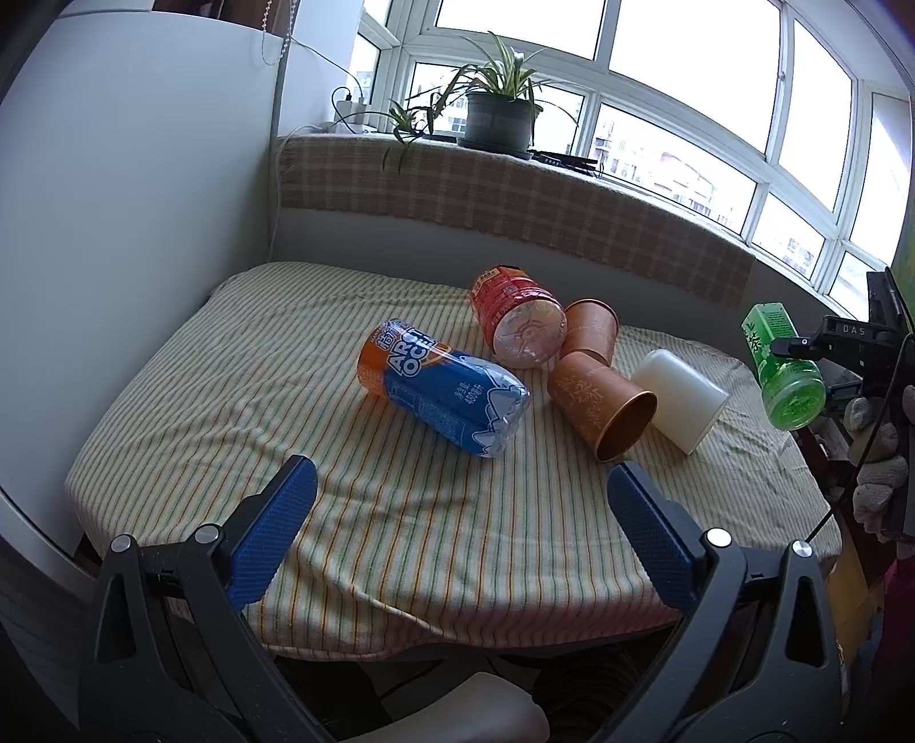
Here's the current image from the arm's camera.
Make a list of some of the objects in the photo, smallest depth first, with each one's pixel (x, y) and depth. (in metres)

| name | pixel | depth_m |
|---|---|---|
| brown cup | [611, 412] | 0.246 |
| white cup | [689, 404] | 0.270 |
| red plastic jar | [524, 326] | 0.334 |
| brown cup | [593, 325] | 0.348 |
| potted plant | [502, 110] | 0.506 |
| white power strip | [349, 114] | 0.592 |

